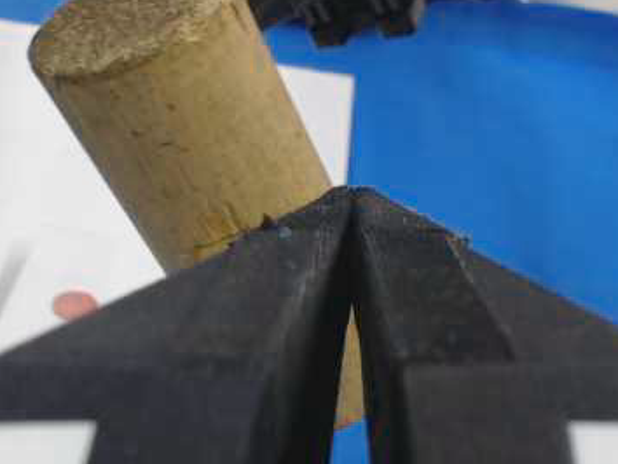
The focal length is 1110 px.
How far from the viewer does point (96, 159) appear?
0.749 feet

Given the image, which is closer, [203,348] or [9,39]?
[203,348]

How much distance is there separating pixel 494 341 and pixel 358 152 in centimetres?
53.6

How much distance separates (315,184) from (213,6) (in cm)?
4.9

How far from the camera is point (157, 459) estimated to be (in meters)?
0.074

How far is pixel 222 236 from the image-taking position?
23.1cm

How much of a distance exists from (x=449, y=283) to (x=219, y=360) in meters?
0.036

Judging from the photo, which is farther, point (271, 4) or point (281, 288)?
point (271, 4)

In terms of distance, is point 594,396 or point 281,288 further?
point 281,288

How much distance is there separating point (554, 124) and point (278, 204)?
48.5 centimetres

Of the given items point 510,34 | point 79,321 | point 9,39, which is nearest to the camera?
point 79,321

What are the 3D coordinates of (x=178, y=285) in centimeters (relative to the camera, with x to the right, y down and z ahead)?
(-1.3, 0.5, 11.5)

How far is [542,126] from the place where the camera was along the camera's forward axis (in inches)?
26.89

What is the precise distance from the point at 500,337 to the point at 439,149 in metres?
0.553

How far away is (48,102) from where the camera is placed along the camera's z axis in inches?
24.38

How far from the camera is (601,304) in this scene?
0.554 metres

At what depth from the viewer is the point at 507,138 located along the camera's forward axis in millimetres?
665

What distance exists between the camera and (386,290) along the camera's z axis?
11.3cm

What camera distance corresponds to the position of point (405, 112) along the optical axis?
67.2cm

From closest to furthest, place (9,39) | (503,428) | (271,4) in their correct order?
(503,428) < (271,4) < (9,39)

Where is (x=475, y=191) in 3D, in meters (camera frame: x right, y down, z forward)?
(0.093, -0.023, 0.617)

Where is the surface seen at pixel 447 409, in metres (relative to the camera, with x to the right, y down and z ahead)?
(0.010, 0.012, 0.078)

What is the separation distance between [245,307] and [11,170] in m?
0.484
